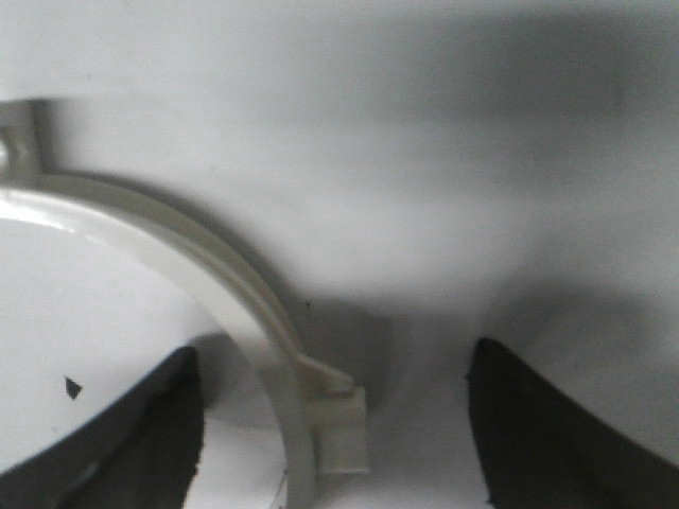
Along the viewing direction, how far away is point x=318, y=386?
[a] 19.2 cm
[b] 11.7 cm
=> [b]
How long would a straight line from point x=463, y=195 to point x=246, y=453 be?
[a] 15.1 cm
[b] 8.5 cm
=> [b]
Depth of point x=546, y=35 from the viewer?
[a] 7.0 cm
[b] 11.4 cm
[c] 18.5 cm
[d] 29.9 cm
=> [b]
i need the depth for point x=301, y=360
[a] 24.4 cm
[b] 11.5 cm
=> [b]
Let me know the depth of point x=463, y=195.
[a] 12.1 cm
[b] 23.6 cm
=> [a]
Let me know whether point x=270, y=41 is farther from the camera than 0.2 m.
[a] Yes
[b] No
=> [b]
